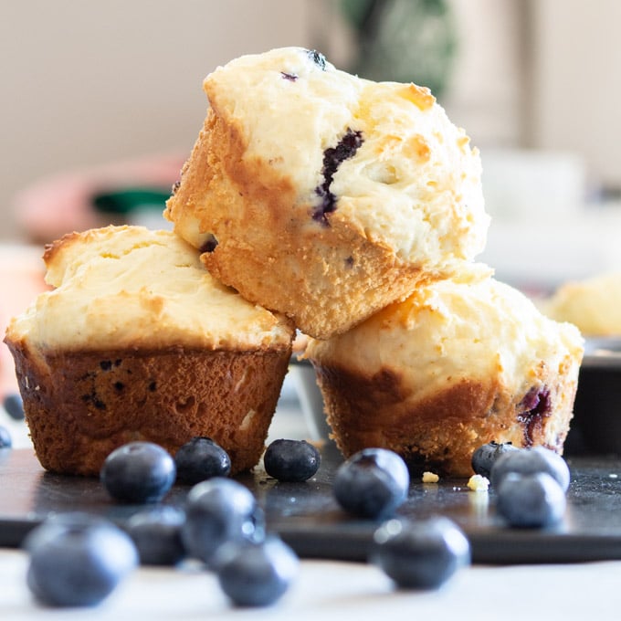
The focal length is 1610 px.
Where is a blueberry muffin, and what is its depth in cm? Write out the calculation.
Position in the image: (326, 190)
Edge pixels: (192, 154), (485, 231)
Size in the image = √((485 - 192)² + (231 - 154)²) = 303 px
Physical size ≈ 7.0 cm
Depth = focal length · physical size / size in the image = 1610 · 7.0 / 303 = 37.2 cm
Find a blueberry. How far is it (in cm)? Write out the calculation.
Position in the image: (78, 560)
Edge pixels: (27, 570), (135, 549)
Size in the image = √((135 - 27)² + (570 - 549)²) = 110 px
Physical size ≈ 1.9 cm
Depth = focal length · physical size / size in the image = 1610 · 1.9 / 110 = 27.8 cm
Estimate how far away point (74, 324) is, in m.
0.366
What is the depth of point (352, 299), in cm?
37.3
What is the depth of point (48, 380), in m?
0.376
